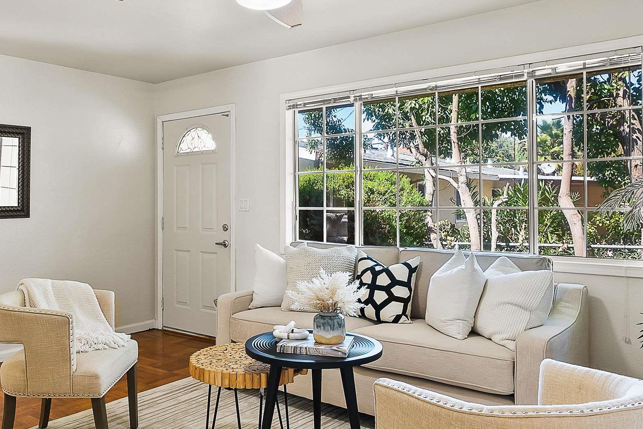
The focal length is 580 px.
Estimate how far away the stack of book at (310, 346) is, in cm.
253.1
